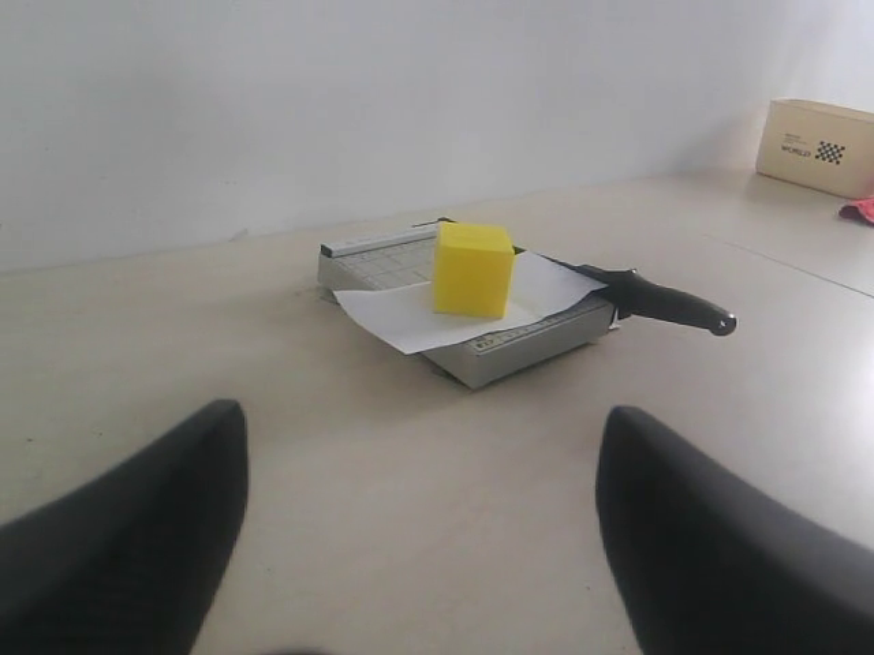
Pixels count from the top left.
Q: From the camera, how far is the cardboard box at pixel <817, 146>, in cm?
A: 127.5 cm
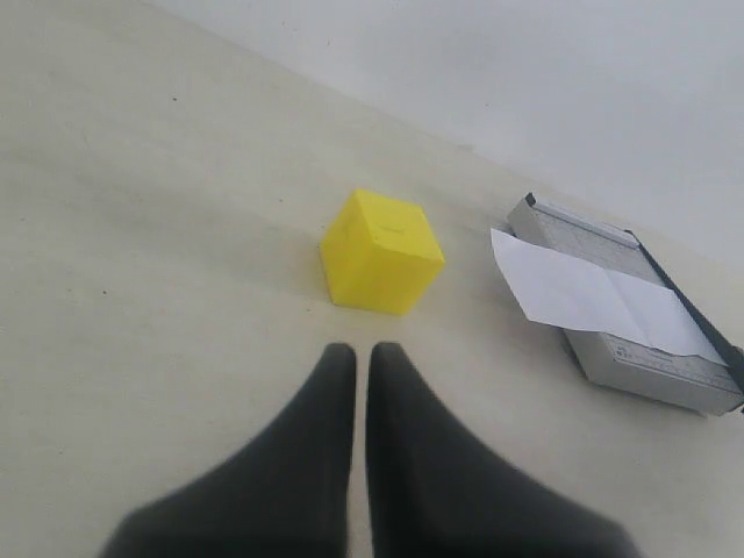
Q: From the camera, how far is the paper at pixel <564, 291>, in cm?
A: 50.2 cm
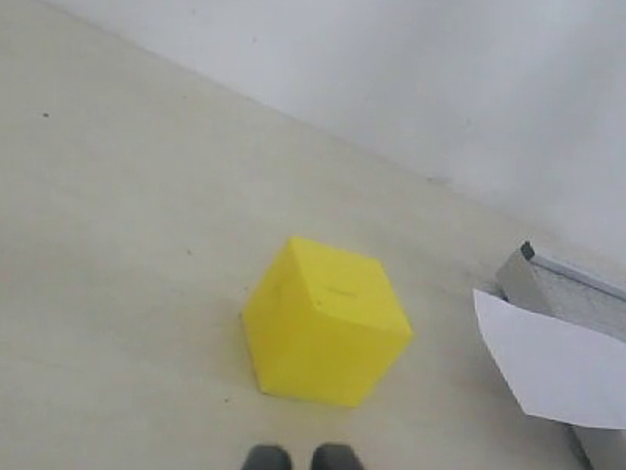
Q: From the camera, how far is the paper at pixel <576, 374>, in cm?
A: 50.5 cm
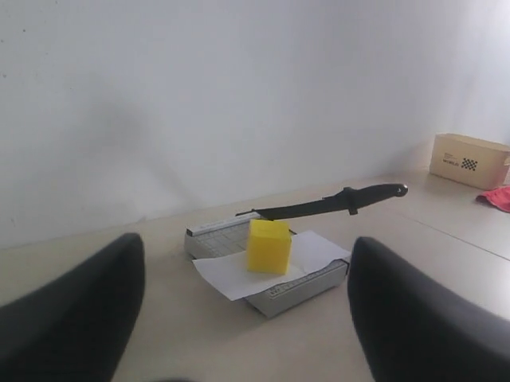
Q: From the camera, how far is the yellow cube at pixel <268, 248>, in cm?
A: 57.7 cm
